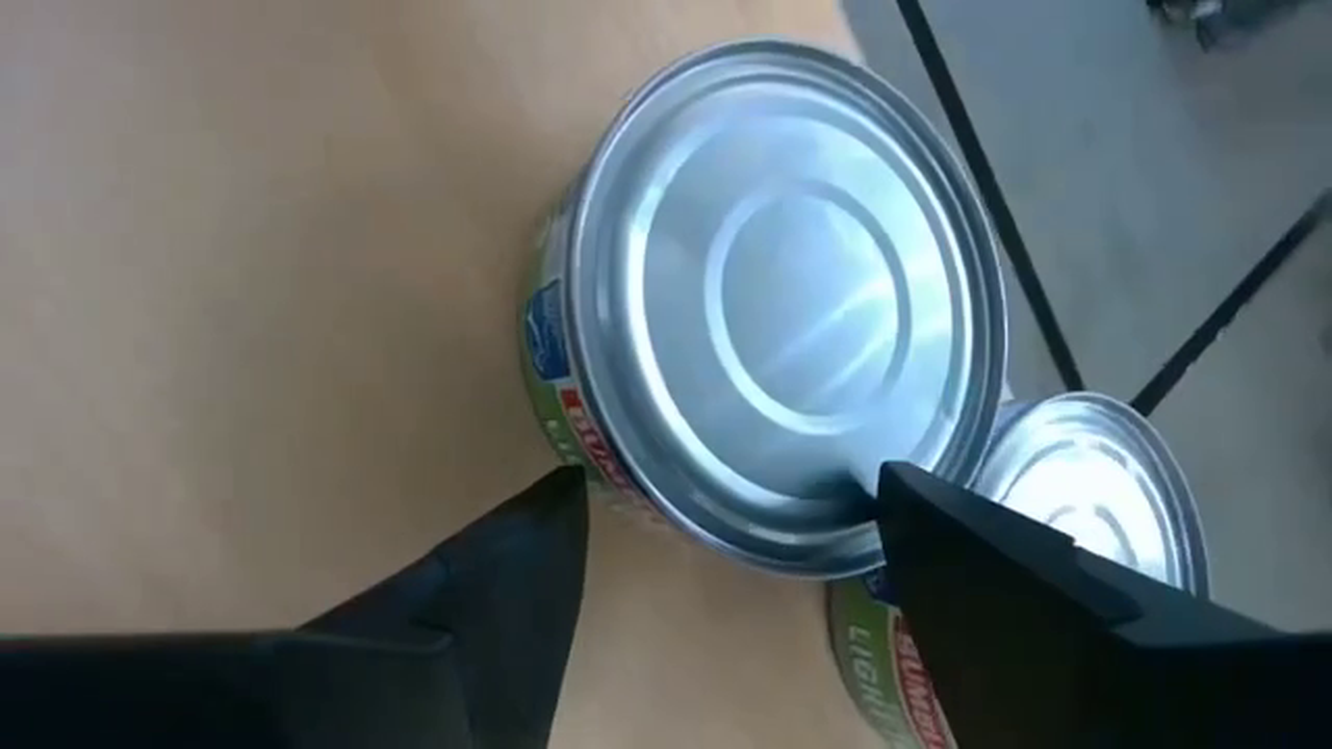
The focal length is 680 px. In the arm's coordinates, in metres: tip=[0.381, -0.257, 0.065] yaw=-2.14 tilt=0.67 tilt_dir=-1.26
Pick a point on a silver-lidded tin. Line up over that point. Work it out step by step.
Silver-lidded tin: pixel (787, 308)
Where the gripper would land: (741, 492)
Gap right in the picture: about 0.002 m
Gap up in the picture: about 0.029 m
Picture right, in the arm's axes = (cos(yaw), sin(yaw)) = (cos(-2.14), sin(-2.14)) = (-0.539, -0.842)
Picture up, in the arm's axes = (-sin(yaw), cos(yaw)) = (0.842, -0.539)
Move = gap right * picture right + gap up * picture up = 0.002 * (-0.539, -0.842) + 0.029 * (0.842, -0.539) = (0.023, -0.017) m
Target = tip + move = (0.381, -0.257) + (0.023, -0.017) = (0.404, -0.274) m
Length of the move = sqrt(0.023^2 + (-0.017)^2) = 0.029 m
Lined up to begin with (within 0.02 m)? 0.029 >= 0.02, so no
